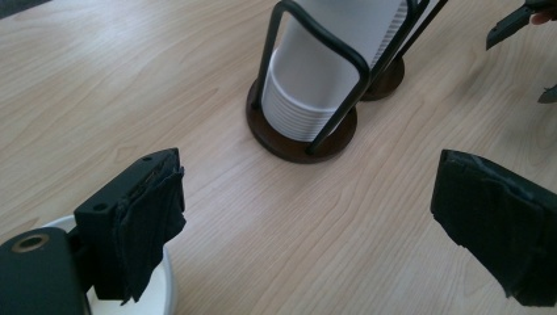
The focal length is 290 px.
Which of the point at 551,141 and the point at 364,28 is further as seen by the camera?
the point at 551,141

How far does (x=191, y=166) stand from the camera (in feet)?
0.782

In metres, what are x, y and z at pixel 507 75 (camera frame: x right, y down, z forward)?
(0.295, -0.104, 0.361)

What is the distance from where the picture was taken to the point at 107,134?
238 millimetres

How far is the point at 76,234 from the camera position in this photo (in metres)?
0.062

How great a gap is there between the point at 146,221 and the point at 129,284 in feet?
0.048

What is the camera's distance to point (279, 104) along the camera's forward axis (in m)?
0.224

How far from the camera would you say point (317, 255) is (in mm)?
224

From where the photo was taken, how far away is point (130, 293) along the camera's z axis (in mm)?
66

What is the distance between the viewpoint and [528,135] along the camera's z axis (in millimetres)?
321

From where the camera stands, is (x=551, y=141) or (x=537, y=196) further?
(x=551, y=141)

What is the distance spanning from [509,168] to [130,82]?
1.279 feet

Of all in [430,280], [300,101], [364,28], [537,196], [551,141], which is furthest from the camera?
[551,141]

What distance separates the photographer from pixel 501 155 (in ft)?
0.989

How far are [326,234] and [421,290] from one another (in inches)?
3.42

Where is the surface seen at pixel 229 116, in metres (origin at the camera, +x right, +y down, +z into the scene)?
(-0.045, -0.038, 0.266)

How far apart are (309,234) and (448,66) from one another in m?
0.282

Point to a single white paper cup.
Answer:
(160, 289)
